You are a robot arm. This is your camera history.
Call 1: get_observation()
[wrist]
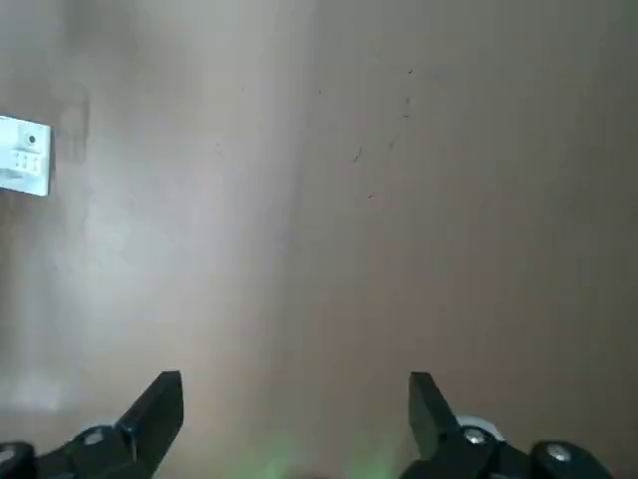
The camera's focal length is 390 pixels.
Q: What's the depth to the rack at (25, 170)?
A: 21 inches.
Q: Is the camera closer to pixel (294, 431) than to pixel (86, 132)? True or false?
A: False.
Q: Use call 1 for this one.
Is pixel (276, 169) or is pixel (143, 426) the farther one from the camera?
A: Pixel (276, 169).
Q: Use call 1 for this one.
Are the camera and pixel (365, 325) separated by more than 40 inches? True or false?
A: False.
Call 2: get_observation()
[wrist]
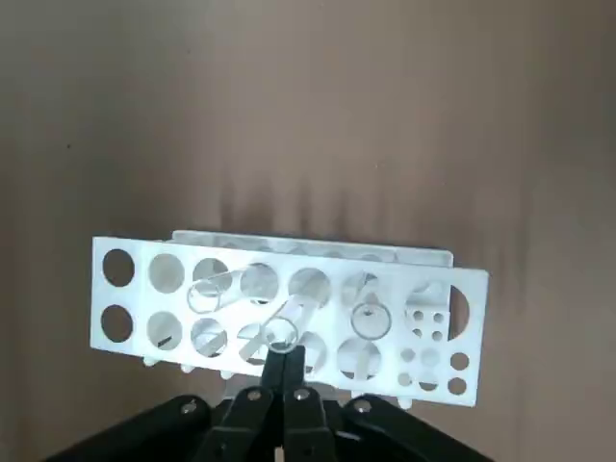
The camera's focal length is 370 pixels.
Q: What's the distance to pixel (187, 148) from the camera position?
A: 12 inches.
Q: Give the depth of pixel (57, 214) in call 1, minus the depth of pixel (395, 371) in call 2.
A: 15 inches.
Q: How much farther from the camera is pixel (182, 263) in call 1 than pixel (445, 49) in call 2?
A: 12 inches.
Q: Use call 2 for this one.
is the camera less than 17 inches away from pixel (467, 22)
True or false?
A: True.
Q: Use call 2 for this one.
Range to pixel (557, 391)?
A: 10 inches.
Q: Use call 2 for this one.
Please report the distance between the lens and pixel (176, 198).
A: 12 inches.
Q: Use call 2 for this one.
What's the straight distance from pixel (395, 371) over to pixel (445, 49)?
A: 9 inches.
